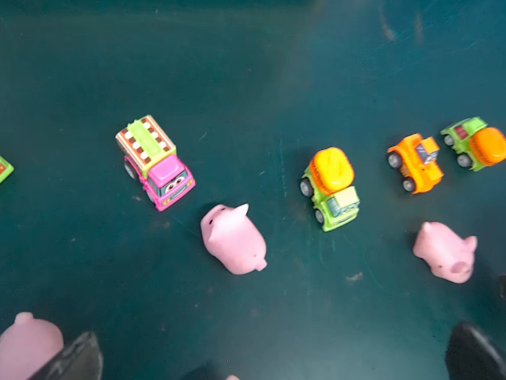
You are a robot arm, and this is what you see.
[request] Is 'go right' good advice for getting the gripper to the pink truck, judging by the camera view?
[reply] no
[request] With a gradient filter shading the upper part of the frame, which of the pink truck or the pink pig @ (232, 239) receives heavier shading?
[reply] the pink truck
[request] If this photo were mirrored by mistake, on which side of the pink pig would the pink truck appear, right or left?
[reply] right
